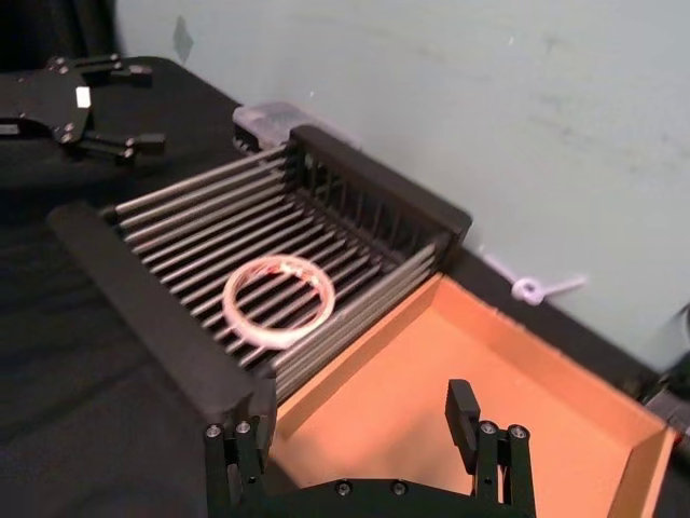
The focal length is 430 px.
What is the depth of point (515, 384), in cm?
34.8
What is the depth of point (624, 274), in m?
0.36
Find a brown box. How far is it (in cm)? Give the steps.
Position in the image: (378, 398)
Edge pixels: (318, 374), (661, 419)
Size in the image = √((661 − 318)² + (419 − 374)²) = 346 px
Actual size ≈ 24.6 cm
Depth = focal length × actual size / size in the image = 430 × 24.6 / 346 = 30.6 cm
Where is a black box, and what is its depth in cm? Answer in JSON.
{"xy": [140, 313], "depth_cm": 25.3}
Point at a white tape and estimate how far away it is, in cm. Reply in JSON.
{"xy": [323, 307], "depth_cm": 36.2}
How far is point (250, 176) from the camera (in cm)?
42.4
